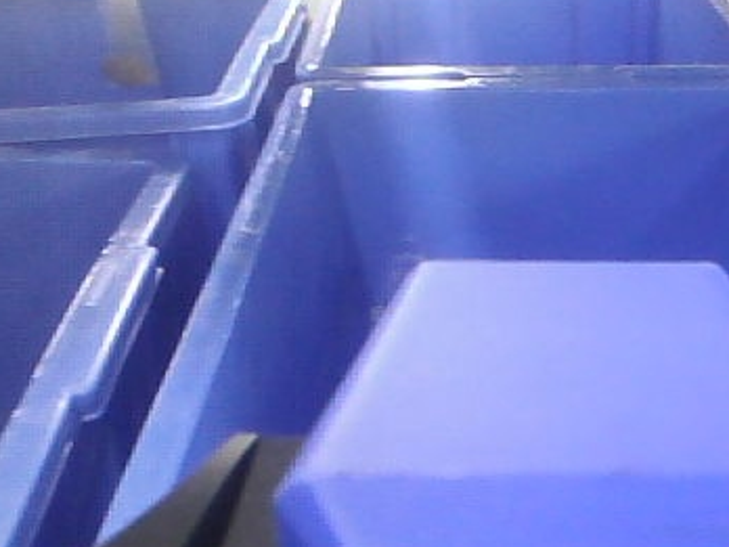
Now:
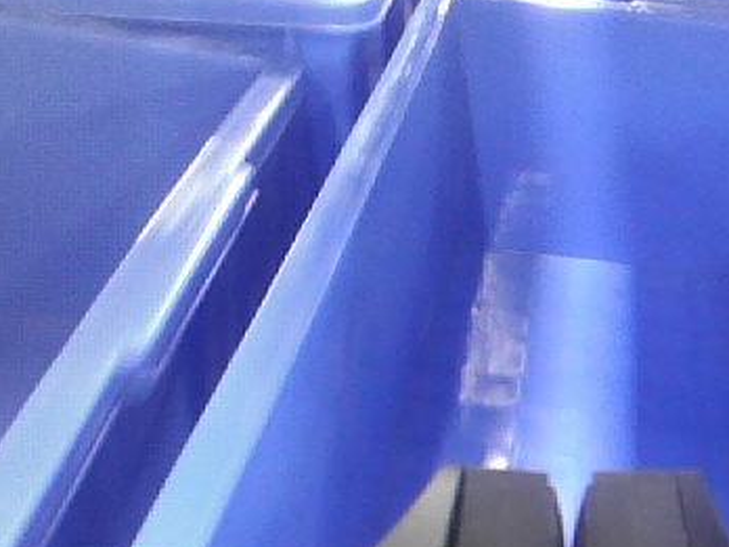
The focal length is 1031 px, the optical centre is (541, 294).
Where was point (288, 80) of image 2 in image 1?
[177, 175]
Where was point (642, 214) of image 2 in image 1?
[503, 258]
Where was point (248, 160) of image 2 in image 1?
[150, 243]
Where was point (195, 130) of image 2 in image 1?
[102, 225]
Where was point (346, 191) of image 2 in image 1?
[237, 256]
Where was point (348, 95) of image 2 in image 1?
[230, 181]
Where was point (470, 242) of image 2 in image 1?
[355, 301]
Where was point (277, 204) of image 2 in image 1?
[181, 276]
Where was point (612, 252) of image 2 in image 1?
hidden
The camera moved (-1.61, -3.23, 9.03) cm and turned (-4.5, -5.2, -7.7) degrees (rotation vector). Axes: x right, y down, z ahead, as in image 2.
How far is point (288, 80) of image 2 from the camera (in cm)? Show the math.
Same point in image 1: (177, 175)
Lens distortion: small
With the camera's turn undone = (177, 175) rotated by (4.5, 5.2, 7.7) degrees = (299, 55)
Disparity in y = 55 - 80 = -25 px
Pixels from centre = 55 - 294 = -239 px
Depth = (focal length * move down - pixels from centre * move ahead) / disparity = (1031 * (-3.23) - (-239) * 9.03) / (-25) = (-3330.13 - (-2158.17)) / (-25) = -1171.96 / (-25) = 46.9 cm
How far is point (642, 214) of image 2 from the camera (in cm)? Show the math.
Same point in image 1: (503, 258)
Lens distortion: small
With the camera's turn undone = (503, 258) rotated by (4.5, 5.2, 7.7) degrees = (607, 178)
Disparity in y = 178 - 214 = -36 px
Pixels from centre = 178 - 294 = -116 px
Depth = (focal length * move down - pixels from centre * move ahead) / disparity = (1031 * (-3.23) - (-116) * 9.03) / (-36) = (-3330.13 - (-1047.48)) / (-36) = -2282.65 / (-36) = 63.4 cm
